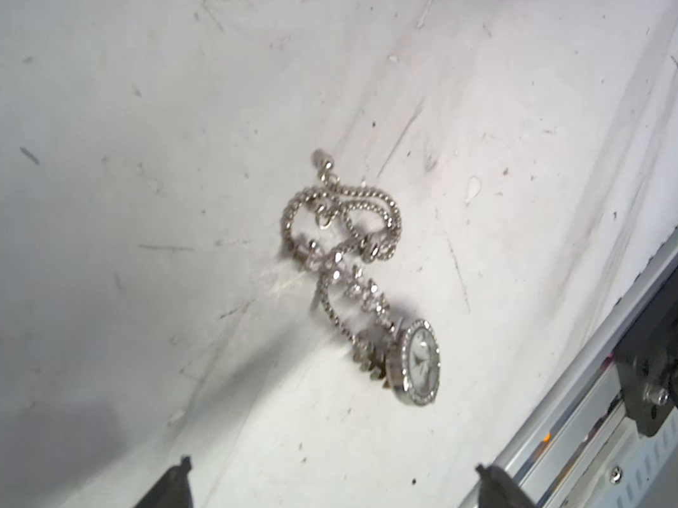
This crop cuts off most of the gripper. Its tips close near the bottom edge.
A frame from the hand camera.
Do the fingers need to come up or go down in the wrist cam's view to aim at the silver watch seen at (360, 284)? up
What forward distance along the gripper's axis separates the fingertips from the silver watch seen at (360, 284) (centimetres)? No need to be exact. 6 centimeters
